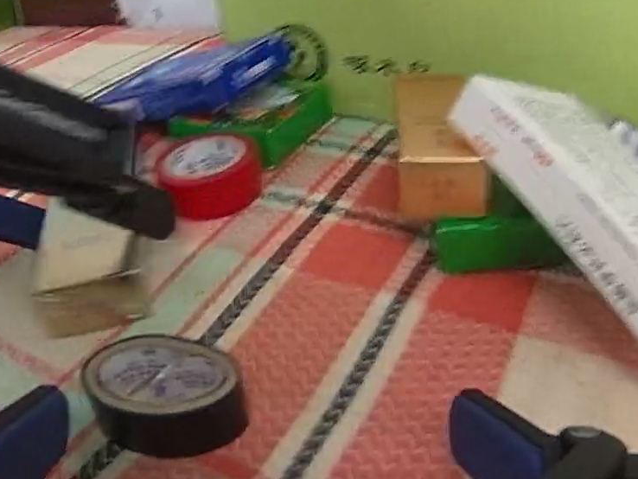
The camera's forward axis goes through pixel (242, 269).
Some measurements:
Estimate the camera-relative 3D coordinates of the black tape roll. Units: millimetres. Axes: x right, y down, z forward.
(-22, 40, 162)

